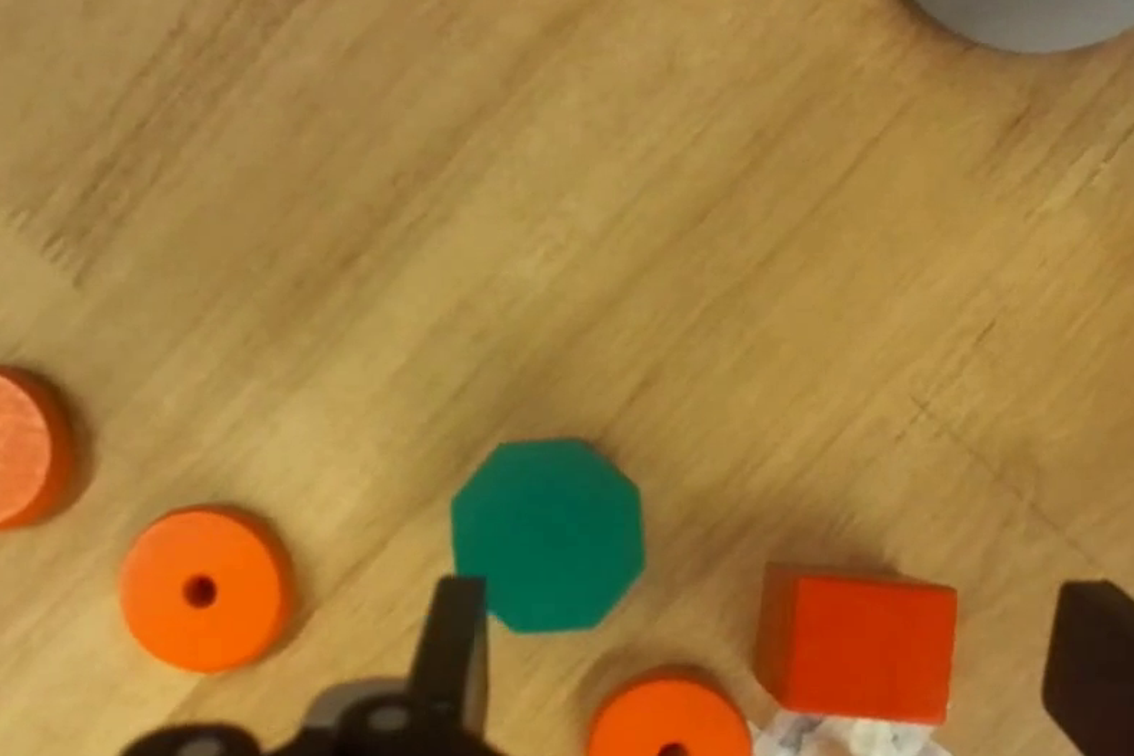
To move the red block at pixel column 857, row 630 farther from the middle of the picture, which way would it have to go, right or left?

Right

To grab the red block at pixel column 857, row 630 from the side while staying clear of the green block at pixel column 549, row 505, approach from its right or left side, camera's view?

Right

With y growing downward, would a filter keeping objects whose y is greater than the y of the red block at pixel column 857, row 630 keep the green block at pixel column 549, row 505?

No

